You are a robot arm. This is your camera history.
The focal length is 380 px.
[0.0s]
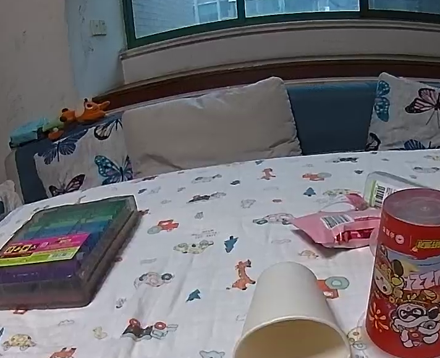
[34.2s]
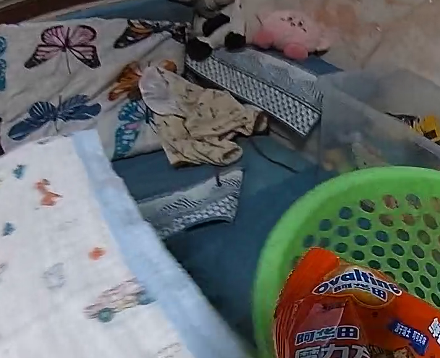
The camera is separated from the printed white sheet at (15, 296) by 259 mm.
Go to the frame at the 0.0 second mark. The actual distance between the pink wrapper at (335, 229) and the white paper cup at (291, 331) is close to 163 mm.
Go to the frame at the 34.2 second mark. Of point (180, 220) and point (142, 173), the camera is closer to point (180, 220).
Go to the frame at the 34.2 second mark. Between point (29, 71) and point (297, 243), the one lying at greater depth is point (29, 71).
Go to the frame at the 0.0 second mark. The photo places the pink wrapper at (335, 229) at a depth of 373 mm.
